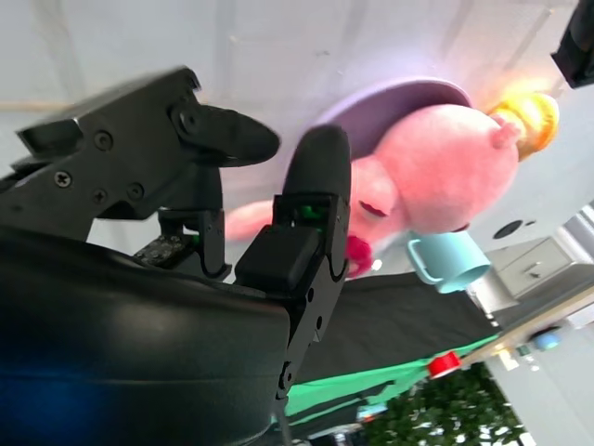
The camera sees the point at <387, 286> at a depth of 0.997 m.
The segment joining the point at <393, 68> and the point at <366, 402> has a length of 1.260 m.
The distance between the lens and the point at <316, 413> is 1.134 m.
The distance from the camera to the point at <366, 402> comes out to 1.288 m.
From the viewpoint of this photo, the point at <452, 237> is 0.485 m away.
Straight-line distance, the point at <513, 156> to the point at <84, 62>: 0.292 m.
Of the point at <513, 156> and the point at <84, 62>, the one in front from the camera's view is the point at <84, 62>.
